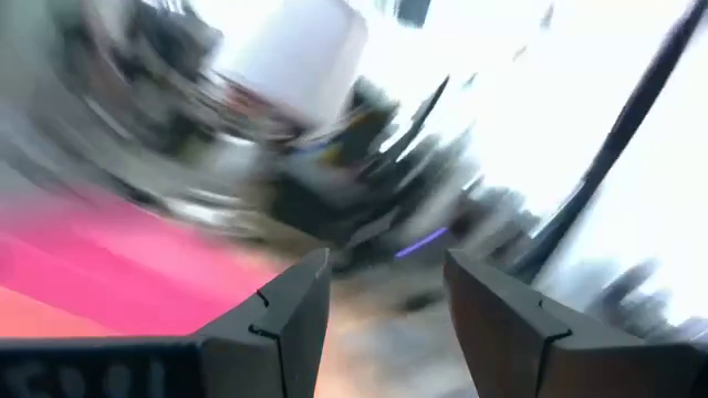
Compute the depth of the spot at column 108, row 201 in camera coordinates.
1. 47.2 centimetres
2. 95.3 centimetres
1
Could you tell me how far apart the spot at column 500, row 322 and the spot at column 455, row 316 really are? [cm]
2.5 centimetres.
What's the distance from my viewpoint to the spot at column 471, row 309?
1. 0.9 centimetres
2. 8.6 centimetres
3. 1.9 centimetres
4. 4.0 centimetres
2
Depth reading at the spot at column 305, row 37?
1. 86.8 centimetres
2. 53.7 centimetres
2
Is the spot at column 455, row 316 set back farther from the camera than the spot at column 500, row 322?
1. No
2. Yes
2
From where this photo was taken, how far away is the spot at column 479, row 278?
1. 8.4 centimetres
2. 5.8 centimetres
1
